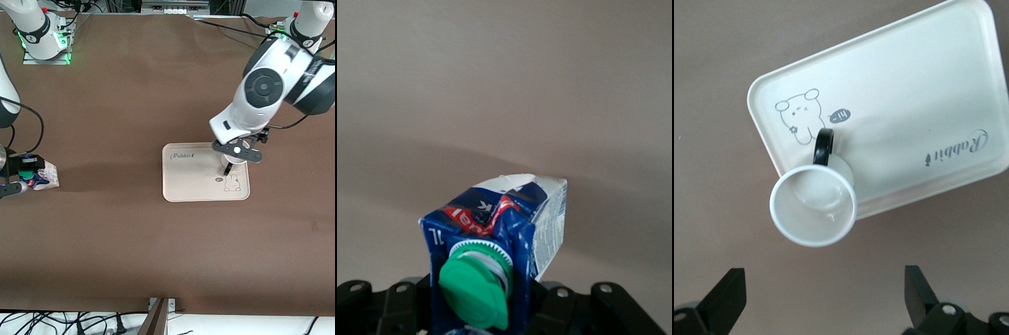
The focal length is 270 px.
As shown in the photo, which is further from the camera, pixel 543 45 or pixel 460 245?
pixel 543 45

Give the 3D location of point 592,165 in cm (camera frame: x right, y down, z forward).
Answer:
(10.8, -0.2, 33.3)

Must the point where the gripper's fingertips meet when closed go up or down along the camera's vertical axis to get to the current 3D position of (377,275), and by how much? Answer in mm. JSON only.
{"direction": "down", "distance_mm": 110}

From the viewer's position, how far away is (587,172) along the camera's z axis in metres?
0.336

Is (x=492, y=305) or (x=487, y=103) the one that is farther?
(x=487, y=103)

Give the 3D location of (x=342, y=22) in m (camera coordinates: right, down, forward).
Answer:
(-0.198, -0.179, 0.327)

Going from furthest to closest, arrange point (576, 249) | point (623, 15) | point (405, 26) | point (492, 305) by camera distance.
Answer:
1. point (576, 249)
2. point (405, 26)
3. point (623, 15)
4. point (492, 305)

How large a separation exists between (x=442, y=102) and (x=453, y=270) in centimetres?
26.6

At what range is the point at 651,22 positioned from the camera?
0.939ft

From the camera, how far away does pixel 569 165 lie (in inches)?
13.26

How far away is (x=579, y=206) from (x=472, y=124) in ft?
0.565

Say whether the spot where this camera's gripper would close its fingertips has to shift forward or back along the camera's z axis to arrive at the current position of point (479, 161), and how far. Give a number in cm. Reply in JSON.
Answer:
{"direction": "forward", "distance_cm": 18.7}

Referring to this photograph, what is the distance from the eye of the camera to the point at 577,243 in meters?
0.362

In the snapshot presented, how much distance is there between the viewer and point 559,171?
34.0cm

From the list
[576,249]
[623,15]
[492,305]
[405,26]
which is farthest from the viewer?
[576,249]

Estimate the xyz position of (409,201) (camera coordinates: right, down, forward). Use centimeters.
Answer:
(-13.3, 4.9, 37.9)

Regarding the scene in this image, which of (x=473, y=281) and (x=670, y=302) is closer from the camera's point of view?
(x=473, y=281)

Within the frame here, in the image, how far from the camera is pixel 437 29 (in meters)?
0.315

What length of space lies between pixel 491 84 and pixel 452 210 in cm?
23.0

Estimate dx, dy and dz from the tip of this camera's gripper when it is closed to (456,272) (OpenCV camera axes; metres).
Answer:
(-0.006, -0.018, -0.056)

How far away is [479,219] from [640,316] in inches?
2.84

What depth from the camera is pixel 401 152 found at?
1.184 feet

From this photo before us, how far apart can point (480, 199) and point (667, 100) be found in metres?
0.272

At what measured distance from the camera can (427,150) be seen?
0.355 m

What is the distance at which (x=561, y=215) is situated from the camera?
1.081 feet

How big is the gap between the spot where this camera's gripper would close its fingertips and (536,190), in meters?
0.057

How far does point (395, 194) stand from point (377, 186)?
2.9cm
